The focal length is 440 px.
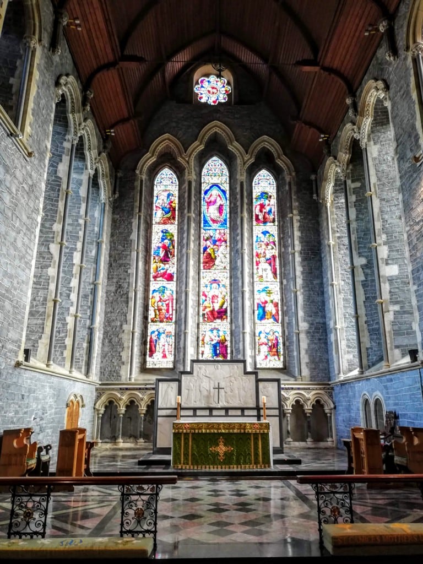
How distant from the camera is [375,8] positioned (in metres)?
8.24

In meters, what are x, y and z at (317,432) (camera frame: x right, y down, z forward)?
(2.72, 3.86, 11.20)

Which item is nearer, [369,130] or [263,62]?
[369,130]

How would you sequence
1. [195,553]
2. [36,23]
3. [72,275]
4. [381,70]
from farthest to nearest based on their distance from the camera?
1. [72,275]
2. [381,70]
3. [36,23]
4. [195,553]

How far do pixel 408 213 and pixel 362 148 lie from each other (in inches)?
115

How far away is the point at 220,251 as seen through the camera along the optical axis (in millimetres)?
13008

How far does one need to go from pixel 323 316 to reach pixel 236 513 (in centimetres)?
824

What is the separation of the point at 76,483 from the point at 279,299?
9675mm

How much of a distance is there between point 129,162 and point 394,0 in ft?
26.7

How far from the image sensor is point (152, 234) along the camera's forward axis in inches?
516

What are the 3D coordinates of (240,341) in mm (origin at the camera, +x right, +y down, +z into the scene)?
(804, 1615, 11883)

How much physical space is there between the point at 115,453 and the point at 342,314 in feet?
21.6

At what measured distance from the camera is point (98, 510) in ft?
15.5

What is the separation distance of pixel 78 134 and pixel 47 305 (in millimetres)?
3961

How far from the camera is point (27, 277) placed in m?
7.00

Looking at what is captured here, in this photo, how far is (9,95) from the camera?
278 inches

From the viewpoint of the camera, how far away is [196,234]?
12977 mm

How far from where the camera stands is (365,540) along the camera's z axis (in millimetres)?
3166

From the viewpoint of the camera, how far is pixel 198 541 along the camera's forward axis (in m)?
3.61

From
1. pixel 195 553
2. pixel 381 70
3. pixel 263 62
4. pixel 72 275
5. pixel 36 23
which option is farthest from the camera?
pixel 263 62

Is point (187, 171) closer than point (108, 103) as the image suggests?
No

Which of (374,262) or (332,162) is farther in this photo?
(332,162)

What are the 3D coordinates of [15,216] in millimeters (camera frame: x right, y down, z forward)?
(-2971, -988, 6594)
